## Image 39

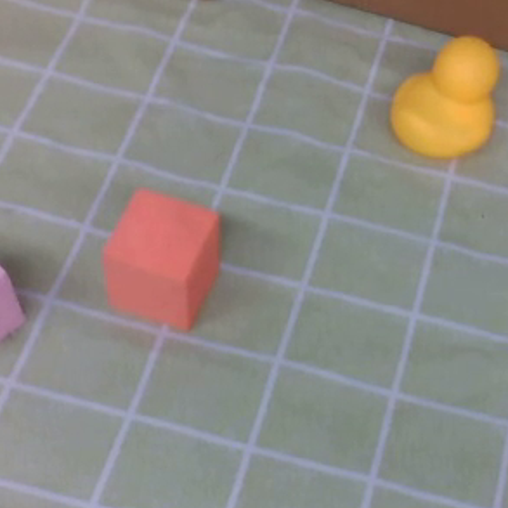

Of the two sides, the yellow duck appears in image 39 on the right.
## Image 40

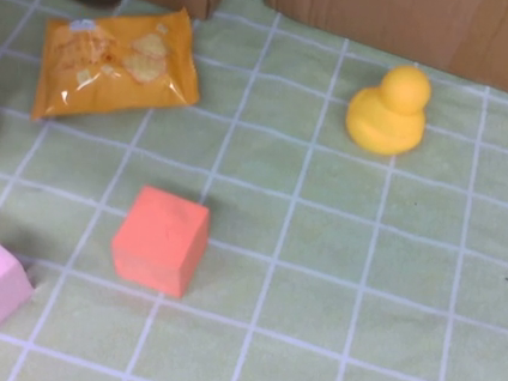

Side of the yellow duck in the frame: right.
